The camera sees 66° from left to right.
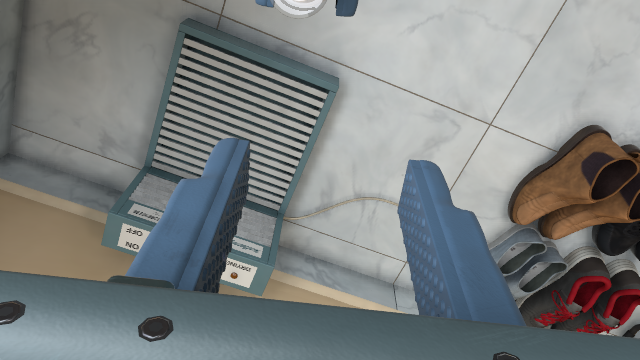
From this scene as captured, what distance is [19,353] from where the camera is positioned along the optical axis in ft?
0.207

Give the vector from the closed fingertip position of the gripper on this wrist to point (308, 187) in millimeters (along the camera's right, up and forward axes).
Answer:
(-29, -19, 977)

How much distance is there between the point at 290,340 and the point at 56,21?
3.611 feet

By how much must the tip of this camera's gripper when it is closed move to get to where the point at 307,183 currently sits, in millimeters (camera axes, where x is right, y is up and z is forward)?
(-31, -9, 972)

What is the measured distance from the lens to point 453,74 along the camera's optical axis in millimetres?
1004

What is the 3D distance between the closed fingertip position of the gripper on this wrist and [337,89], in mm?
818

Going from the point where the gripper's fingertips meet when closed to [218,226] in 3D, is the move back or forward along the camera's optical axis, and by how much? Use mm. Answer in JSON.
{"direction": "back", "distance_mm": 48}

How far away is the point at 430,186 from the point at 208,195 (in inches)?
2.49

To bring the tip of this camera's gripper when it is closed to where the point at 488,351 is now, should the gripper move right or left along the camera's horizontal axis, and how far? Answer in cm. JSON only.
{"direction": "right", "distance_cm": 2.3}

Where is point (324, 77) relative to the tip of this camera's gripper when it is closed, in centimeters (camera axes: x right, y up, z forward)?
(0.7, 20.1, 80.7)

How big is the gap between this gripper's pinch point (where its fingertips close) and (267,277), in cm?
81.7

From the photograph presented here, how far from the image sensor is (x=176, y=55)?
0.941 meters

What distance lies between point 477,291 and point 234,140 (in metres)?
0.087

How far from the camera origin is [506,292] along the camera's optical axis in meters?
0.105

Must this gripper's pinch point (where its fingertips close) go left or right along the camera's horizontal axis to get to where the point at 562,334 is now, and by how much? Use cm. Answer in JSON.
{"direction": "right", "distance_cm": 3.6}

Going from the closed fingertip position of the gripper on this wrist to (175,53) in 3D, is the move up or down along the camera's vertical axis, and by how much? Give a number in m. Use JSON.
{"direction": "up", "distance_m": 0.239}

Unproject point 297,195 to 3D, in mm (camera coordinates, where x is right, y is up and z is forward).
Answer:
(-53, -36, 1152)

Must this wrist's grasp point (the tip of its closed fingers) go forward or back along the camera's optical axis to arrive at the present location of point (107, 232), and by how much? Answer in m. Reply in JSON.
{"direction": "forward", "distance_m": 0.750}

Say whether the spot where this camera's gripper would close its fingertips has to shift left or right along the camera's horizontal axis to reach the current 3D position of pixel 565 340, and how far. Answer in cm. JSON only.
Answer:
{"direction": "right", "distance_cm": 3.6}

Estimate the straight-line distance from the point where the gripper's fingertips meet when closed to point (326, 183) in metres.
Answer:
0.970
